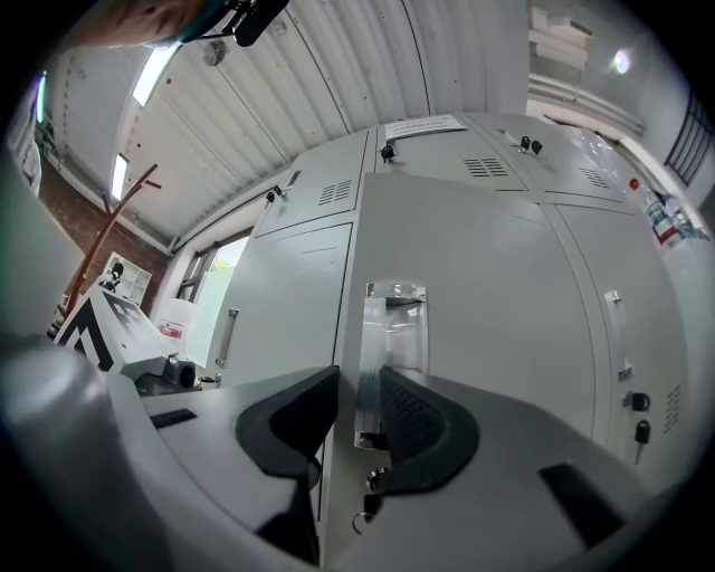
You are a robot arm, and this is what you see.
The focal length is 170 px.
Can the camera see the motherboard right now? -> No
How far is point (231, 154) from me, looking through this camera? Use m. Round it. -> 1.31 metres
At which pixel can you see a handle, and how far away, in m? -> (391, 335), 0.11 metres
